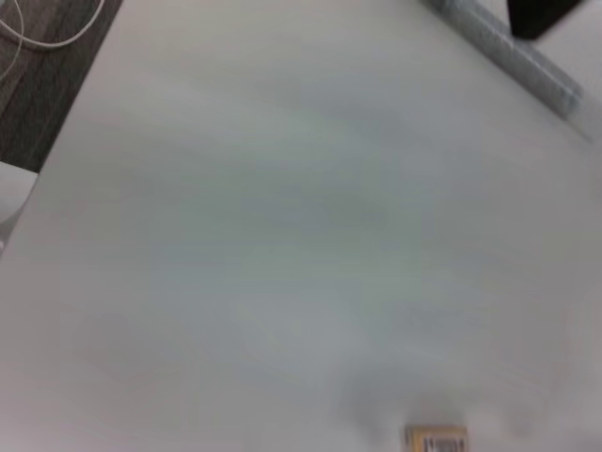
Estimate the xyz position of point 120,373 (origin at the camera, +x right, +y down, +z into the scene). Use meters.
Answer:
(-0.072, 0.057, 0.223)

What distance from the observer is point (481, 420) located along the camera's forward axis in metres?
0.230

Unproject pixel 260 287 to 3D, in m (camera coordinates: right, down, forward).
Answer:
(-0.020, 0.025, 0.238)

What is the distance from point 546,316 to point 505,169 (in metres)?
0.069

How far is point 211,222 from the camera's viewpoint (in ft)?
0.803

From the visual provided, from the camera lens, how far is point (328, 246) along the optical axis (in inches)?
9.70

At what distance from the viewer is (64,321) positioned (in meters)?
0.227

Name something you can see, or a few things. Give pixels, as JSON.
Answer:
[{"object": "eraser", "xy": [437, 439]}]

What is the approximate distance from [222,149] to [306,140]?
0.038 metres

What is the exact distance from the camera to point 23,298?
0.228 meters

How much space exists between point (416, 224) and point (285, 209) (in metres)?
0.059

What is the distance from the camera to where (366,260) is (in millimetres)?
246

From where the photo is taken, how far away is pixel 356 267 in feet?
0.802

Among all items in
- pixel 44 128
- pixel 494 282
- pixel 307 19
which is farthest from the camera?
pixel 44 128

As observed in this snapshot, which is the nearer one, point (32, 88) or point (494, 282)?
point (494, 282)

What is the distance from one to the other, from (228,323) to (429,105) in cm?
13.9

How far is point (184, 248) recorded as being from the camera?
24.0 centimetres

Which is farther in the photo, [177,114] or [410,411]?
[177,114]
